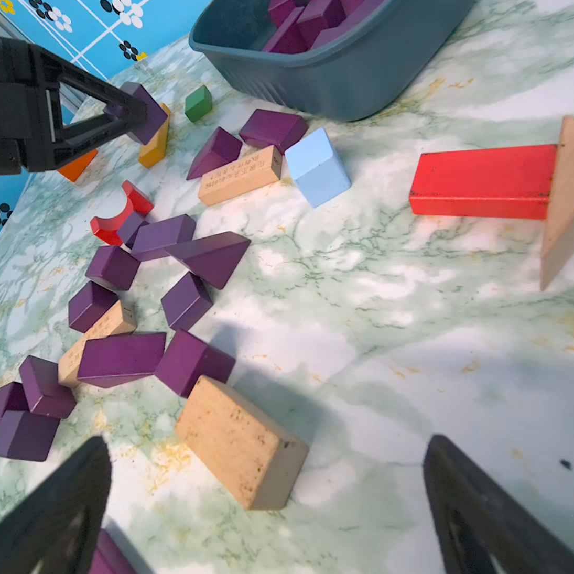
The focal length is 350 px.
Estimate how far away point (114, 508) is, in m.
0.21
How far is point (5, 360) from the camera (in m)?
0.37
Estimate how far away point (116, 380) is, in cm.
25.1
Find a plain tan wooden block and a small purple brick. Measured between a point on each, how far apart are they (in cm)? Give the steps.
Plain tan wooden block: pixel (249, 451), depth ~ 15.1 cm
Small purple brick: pixel (120, 359), depth ~ 25.0 cm
Offset in the image plane ~ 9.5 cm
Depth offset = 25.0 - 15.1 = 9.9 cm
Distance = sqrt(offset in the image plane**2 + depth offset**2) = sqrt(9.5**2 + 9.9**2) = 13.7 cm
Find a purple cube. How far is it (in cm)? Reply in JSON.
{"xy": [190, 359], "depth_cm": 19.5}
